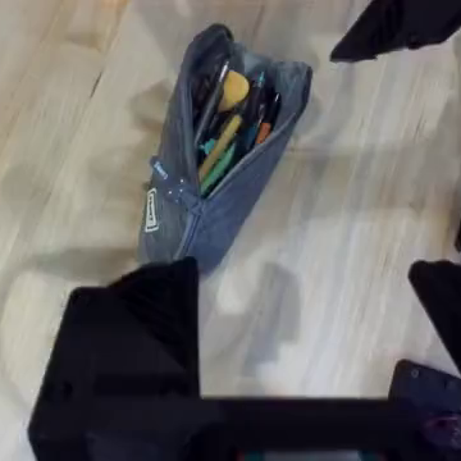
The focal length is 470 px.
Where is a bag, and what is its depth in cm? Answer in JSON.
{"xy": [191, 223], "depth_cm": 37.1}
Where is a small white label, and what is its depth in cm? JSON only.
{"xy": [150, 223], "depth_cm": 41.7}
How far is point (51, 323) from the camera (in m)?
0.432
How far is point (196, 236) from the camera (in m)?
0.379
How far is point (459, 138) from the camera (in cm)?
51.2
